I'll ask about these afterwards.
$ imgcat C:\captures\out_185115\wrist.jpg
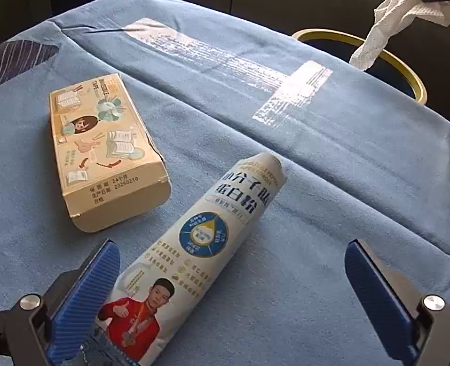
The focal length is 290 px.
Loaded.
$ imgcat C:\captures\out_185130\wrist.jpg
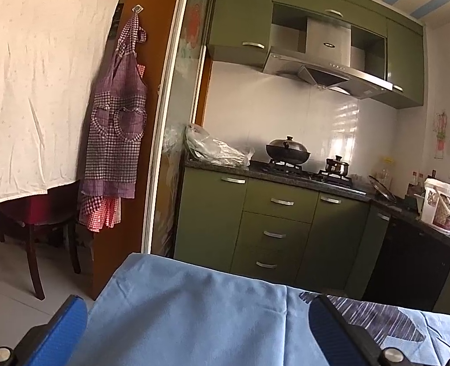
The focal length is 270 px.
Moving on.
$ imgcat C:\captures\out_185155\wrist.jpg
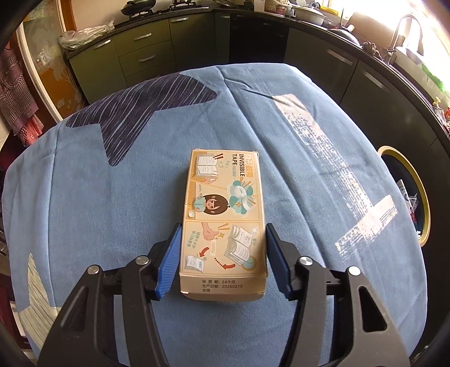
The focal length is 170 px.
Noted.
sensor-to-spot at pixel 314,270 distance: 65 millimeters
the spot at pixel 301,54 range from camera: 589 millimeters
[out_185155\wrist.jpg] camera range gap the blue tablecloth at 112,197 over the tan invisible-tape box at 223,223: 22 millimeters
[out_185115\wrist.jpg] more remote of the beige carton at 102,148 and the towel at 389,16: the towel
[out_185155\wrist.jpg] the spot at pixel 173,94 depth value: 186 millimeters
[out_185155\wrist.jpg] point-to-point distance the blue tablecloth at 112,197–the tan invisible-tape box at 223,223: 104 millimeters
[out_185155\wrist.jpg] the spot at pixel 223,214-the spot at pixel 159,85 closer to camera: the spot at pixel 223,214
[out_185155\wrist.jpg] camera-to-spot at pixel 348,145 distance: 167 millimeters
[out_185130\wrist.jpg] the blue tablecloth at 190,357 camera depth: 234 millimeters
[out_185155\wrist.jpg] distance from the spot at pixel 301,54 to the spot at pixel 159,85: 780 millimeters
